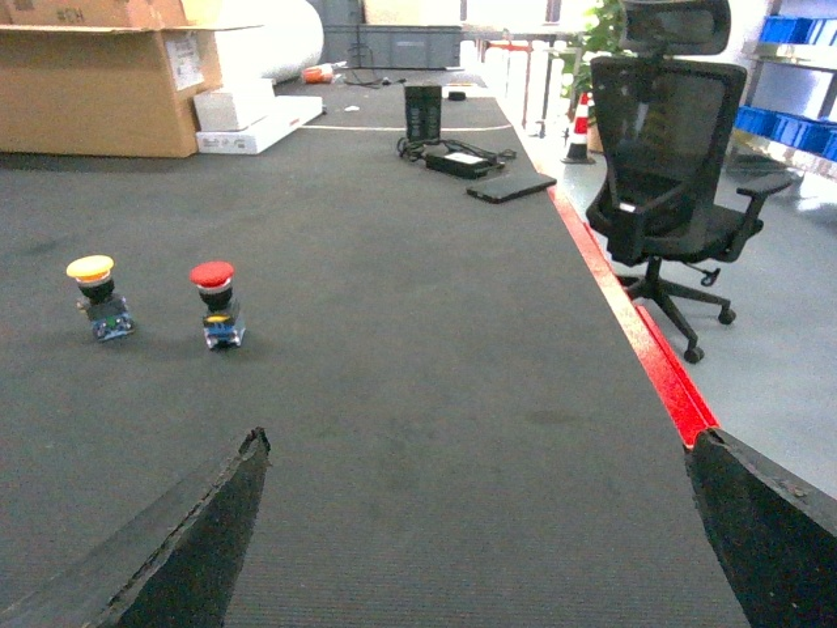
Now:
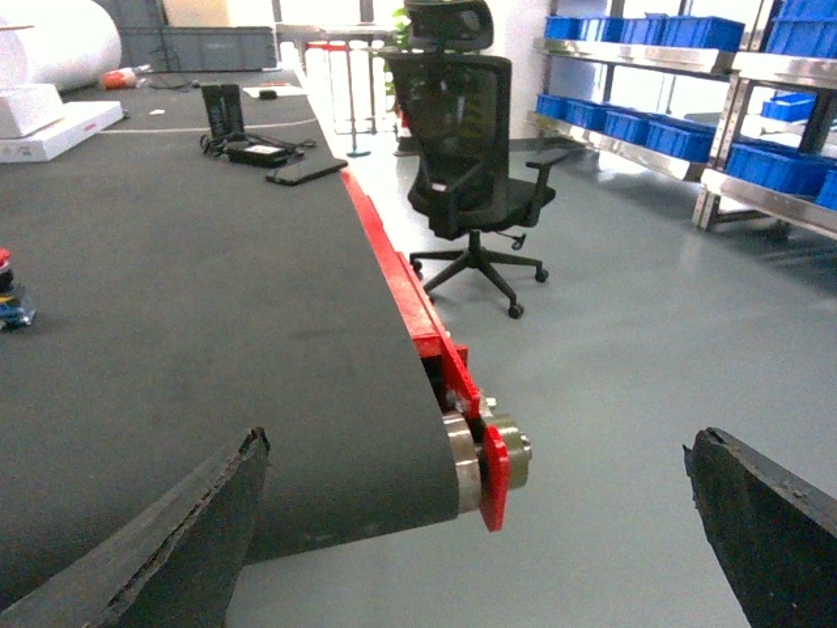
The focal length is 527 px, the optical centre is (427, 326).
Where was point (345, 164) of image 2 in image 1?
[554, 182]
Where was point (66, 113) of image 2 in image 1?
[276, 107]
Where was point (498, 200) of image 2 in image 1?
[696, 228]
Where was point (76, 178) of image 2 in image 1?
[281, 175]
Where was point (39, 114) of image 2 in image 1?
[256, 108]
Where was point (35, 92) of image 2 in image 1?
[255, 87]
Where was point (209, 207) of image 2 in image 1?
[411, 221]
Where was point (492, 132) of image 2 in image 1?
[704, 151]
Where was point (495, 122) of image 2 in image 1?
[710, 139]
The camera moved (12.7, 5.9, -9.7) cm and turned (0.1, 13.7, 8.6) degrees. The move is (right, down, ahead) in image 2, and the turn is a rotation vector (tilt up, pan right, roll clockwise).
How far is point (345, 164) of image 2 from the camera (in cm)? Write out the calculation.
Same point in image 1: (554, 182)
Lens distortion: small
Corrected for the turn = (554, 182) rotated by (-0.1, -13.7, -8.6) degrees = (404, 179)
Parallax in x = 404 − 345 = 59 px
Pixels from centre = 404 − 427 = -23 px
Depth = (focal length × move right − pixels from centre × move ahead) / parallax = (527 × 12.7 − (-23) × (-9.7)) / 59 = (6692.9 − 223.1) / 59 = 6469.8 / 59 = 109.7 cm
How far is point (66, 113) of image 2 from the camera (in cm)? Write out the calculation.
Same point in image 1: (276, 107)
Lens distortion: small
Corrected for the turn = (276, 107) rotated by (-0.1, -13.7, -8.6) degrees = (91, 121)
Parallax in x = 91 − 66 = 25 px
Pixels from centre = 91 − 427 = -336 px
Depth = (focal length × move right − pixels from centre × move ahead) / parallax = (527 × 12.7 − (-336) × (-9.7)) / 25 = (6692.9 − 3259.2) / 25 = 3433.7 / 25 = 137.3 cm
